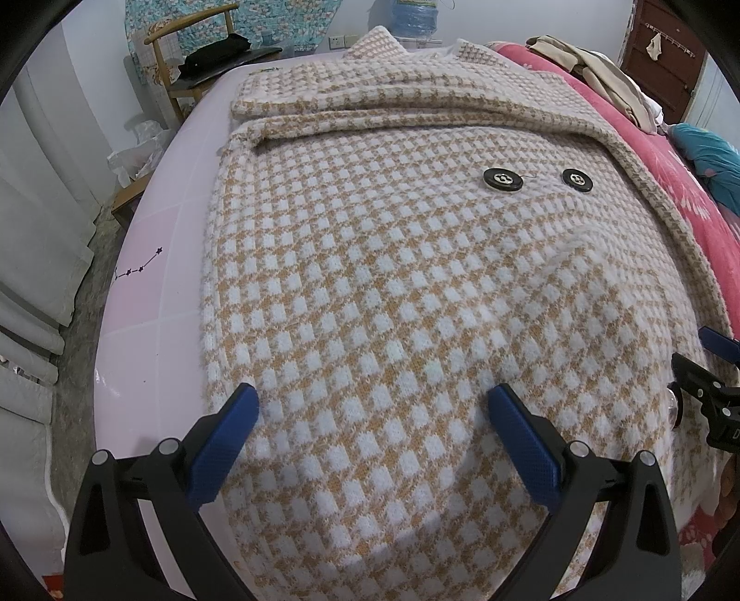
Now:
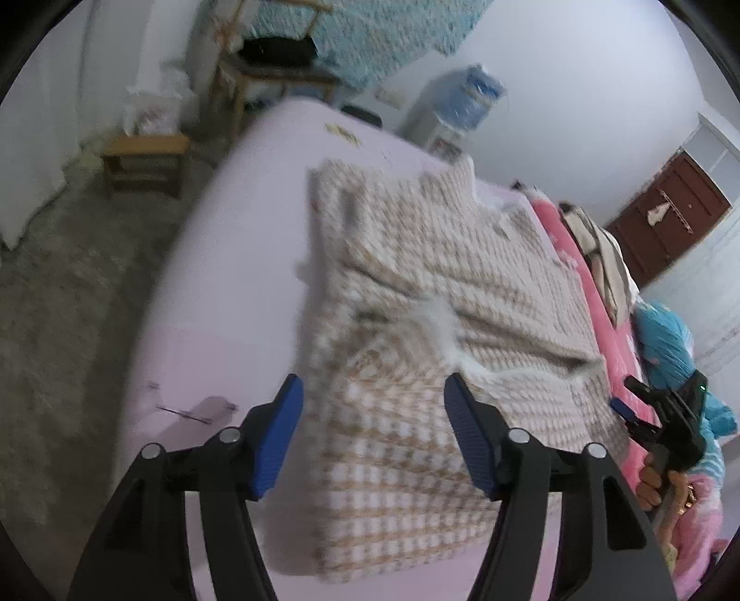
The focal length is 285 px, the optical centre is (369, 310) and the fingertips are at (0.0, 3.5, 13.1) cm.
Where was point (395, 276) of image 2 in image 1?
[280, 105]
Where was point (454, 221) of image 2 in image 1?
[360, 61]
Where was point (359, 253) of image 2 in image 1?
[241, 106]
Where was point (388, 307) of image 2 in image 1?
[277, 125]
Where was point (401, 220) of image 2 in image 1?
[293, 79]
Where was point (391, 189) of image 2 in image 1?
[284, 69]
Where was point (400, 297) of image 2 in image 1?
[290, 116]
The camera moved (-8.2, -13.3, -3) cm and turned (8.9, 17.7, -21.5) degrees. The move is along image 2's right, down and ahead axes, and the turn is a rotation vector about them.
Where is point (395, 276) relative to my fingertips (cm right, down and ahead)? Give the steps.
Match in image 1: (280, 105)
Lens distortion: too large to triangulate
Estimated depth ≈ 20.3 cm
Right of the camera = (x - centre x) * depth / focal length = (395 - 369) * 20.3 / 285 = 1.9 cm
Down from the camera = (y - centre y) * depth / focal length = (276 - 310) * 20.3 / 285 = -2.4 cm
Offset = (right, down, depth) - fingertips = (1.9, -2.4, 20.3) - (0.0, 3.5, 13.1) = (1.9, -5.9, 7.2) cm
Between the fingers? no
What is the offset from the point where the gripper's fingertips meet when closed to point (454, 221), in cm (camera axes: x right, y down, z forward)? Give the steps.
Match in image 1: (360, 61)
Lens distortion: too large to triangulate
Estimated depth ≈ 29.1 cm
Right of the camera ≈ 9.3 cm
Down from the camera ≈ -9.8 cm
Offset = (right, down, depth) - fingertips = (9.3, -9.8, 29.1) - (0.0, 3.5, 13.1) = (9.3, -13.3, 16.0) cm
Between the fingers? no
